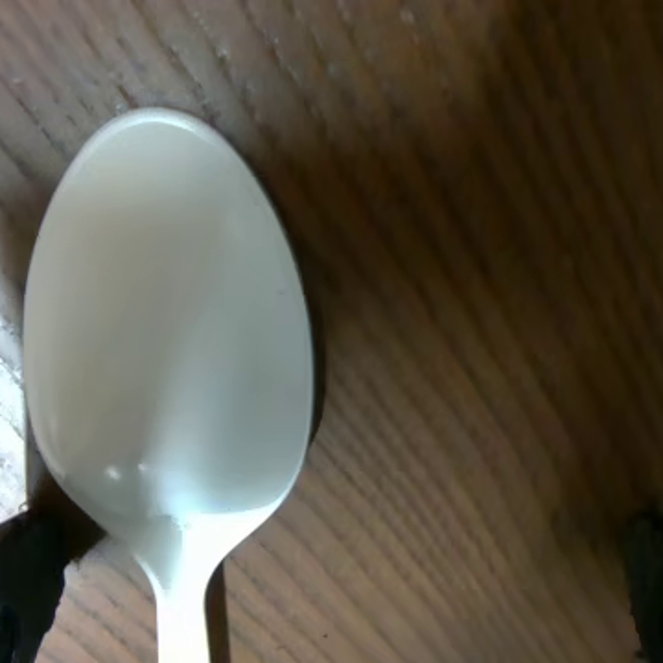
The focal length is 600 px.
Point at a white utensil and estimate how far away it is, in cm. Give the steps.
Location: (168, 348)
Endpoints: (26, 385), (314, 385)
Size in pixels = 314 - 26 = 288 px
Real size ≈ 4.0 cm
Depth = focal length × real size / size in pixels = 600 × 4.0 / 288 = 8.3 cm
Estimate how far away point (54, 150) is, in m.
0.068
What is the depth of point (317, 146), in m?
0.068
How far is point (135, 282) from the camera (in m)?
0.075
